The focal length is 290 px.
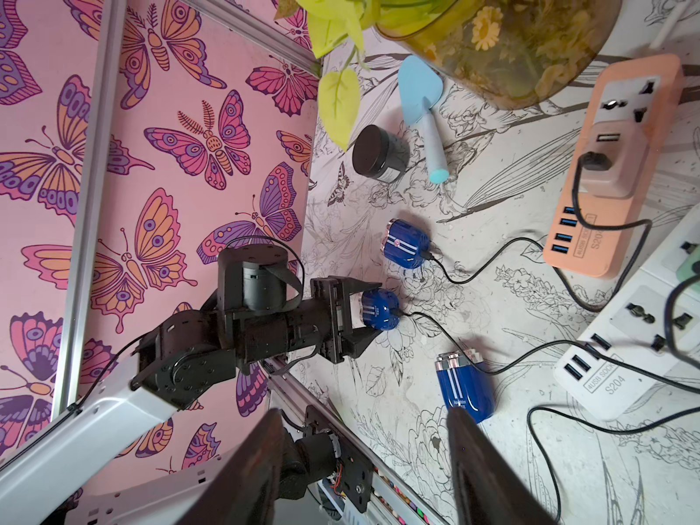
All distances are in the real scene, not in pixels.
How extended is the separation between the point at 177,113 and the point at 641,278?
2.544 feet

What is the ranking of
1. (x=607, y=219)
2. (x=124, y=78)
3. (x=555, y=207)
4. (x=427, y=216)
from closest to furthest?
1. (x=607, y=219)
2. (x=555, y=207)
3. (x=427, y=216)
4. (x=124, y=78)

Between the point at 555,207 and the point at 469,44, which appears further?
the point at 555,207

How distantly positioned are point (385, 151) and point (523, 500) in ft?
1.33

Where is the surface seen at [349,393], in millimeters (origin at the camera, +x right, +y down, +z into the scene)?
(1, 211, 518)

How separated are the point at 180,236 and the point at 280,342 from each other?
0.44m

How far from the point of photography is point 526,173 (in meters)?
0.30

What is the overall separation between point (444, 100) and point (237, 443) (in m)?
0.85

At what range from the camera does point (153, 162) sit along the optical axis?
0.62 metres

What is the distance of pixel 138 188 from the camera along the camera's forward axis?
1.998ft

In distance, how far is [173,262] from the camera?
2.149 ft

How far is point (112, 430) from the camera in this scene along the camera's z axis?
0.904ft

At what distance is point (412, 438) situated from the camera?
39.9cm

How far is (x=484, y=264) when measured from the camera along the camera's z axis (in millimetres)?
317

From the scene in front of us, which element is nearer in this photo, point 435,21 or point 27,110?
point 435,21

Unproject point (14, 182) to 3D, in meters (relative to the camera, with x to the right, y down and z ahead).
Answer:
(-0.558, -0.125, 0.517)

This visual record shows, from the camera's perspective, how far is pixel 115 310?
1.999 ft
